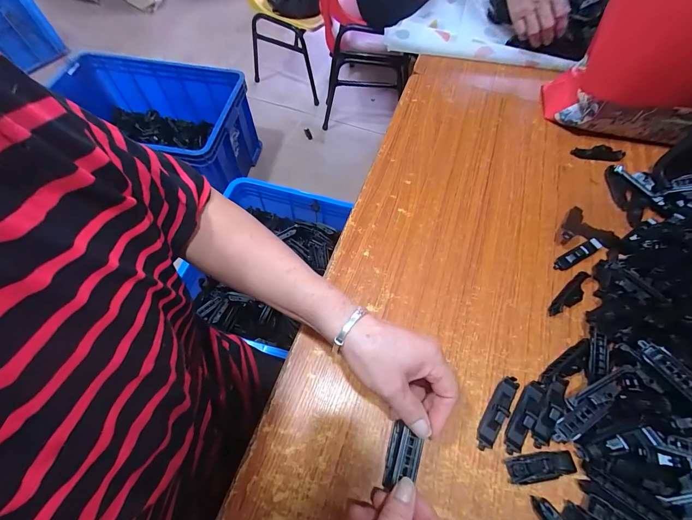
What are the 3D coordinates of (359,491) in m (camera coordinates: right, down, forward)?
(0.014, 0.225, 0.297)

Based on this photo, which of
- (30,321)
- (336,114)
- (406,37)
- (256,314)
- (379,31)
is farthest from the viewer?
(336,114)

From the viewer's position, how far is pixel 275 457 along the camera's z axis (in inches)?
12.03

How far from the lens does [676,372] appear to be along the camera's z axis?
0.307 m

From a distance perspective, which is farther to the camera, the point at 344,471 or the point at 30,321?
the point at 344,471

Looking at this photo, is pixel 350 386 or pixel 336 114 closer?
pixel 350 386

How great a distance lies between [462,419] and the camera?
32.9 cm

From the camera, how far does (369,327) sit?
270 millimetres

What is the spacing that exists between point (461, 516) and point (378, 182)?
16.22 inches

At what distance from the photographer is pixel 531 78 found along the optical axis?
601 millimetres

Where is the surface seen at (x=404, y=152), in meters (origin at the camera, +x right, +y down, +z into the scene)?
(0.096, -0.175, 0.499)

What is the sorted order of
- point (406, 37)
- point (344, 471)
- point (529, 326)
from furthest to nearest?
point (406, 37), point (529, 326), point (344, 471)

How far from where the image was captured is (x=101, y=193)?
0.196m

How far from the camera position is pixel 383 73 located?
3.759 feet

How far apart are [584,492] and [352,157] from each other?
1205 mm

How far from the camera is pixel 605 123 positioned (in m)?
0.498

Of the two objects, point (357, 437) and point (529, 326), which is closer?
point (357, 437)

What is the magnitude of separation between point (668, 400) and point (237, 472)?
439 millimetres

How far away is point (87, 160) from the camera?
185 millimetres

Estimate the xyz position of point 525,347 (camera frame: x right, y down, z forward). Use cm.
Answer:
(21.5, 10.5, 36.7)

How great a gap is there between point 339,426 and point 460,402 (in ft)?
0.444

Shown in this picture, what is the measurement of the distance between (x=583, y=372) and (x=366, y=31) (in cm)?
110.2

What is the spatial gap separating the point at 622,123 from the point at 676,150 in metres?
0.083
